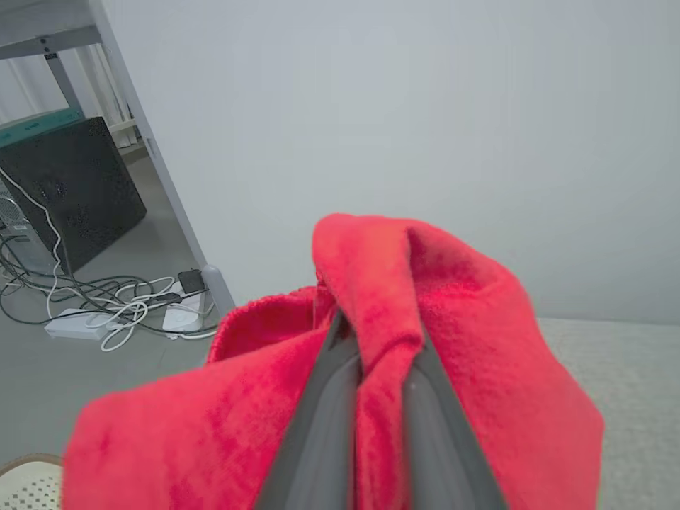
Prompt: Depth estimate for pixel x=675, y=429, please.
Response: Approximately 8.1in.

Prompt: What's the range from the camera to the white basket @ x=8, y=484?
Response: Approximately 21.9in.

Prompt: Tell me the distance from the viewpoint to the power strip @ x=77, y=326.
Response: Approximately 44.0in.

Prompt: How far from the camera would you say pixel x=586, y=241 is?
Response: Approximately 18.0in.

Prompt: the depth at pixel x=6, y=363?
Response: Approximately 42.0in.

Prompt: Camera distance of pixel x=322, y=119?
Response: Approximately 18.3in.

Prompt: Work out which of pixel x=479, y=234 and pixel x=83, y=357 is closer to the camera.
Response: Pixel x=479, y=234.

